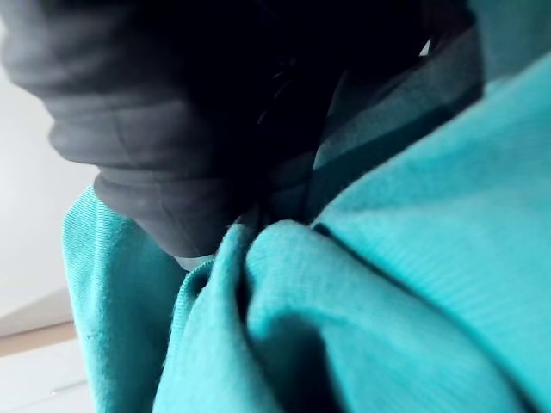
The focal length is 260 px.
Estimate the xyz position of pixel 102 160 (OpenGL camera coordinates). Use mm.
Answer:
(-45, 15, -70)

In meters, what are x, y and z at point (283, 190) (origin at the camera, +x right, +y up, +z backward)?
(0.004, 0.008, -0.080)

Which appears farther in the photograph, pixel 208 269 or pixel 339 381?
pixel 208 269

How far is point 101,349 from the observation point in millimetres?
79

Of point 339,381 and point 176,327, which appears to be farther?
point 176,327

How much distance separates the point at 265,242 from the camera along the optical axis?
2.47 inches

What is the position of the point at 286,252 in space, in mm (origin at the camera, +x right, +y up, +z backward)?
(4, -8, -57)

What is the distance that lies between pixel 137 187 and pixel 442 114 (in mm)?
90

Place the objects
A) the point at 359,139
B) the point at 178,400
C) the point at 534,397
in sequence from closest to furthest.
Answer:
the point at 534,397, the point at 178,400, the point at 359,139

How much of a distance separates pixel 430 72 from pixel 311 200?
5.4cm

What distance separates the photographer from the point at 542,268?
35mm

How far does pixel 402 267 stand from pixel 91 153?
0.080m

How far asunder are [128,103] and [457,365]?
8.2cm

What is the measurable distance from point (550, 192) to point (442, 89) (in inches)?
2.00

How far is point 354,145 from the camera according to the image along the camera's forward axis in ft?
0.257

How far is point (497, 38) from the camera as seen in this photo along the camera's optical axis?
0.070m

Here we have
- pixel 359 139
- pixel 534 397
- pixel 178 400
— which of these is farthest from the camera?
pixel 359 139

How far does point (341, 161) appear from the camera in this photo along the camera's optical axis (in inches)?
3.06

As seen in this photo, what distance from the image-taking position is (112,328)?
8.1 cm

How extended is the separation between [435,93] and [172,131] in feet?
0.251

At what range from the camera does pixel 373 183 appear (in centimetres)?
6.0

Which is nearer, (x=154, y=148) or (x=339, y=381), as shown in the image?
(x=339, y=381)

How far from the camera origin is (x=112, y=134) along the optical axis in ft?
0.213
